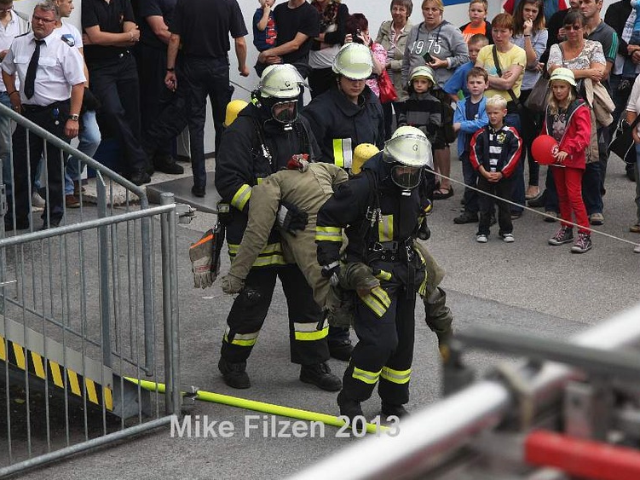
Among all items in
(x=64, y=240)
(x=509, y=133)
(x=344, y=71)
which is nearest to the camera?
(x=64, y=240)

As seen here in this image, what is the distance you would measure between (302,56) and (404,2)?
108 cm

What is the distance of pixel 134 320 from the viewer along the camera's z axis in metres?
8.97

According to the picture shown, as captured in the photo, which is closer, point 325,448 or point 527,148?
point 325,448

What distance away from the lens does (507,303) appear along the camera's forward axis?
9688 mm

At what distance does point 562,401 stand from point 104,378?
5.54 metres

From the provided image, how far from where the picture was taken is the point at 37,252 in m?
9.88

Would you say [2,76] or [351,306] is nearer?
[351,306]

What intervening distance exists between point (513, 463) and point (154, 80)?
10.9 metres

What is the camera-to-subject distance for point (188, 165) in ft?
43.6

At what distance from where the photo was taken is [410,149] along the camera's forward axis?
23.1 ft

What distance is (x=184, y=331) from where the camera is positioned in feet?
30.1

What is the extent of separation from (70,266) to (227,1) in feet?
10.2

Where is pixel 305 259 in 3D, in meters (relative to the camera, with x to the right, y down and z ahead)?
(-0.08, 0.11, 7.71)

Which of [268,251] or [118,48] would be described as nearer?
[268,251]

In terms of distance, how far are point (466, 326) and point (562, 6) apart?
6.12 metres

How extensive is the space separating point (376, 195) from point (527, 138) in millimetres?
4936

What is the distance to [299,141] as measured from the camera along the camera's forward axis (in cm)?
807

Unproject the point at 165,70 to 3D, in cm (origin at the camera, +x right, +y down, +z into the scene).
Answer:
(-143, -157, 1263)

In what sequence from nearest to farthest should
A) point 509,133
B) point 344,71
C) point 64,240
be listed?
point 64,240
point 344,71
point 509,133

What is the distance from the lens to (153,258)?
7.58m

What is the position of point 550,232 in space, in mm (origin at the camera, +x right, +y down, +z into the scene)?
(1901, -64, 11326)

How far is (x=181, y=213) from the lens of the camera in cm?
777
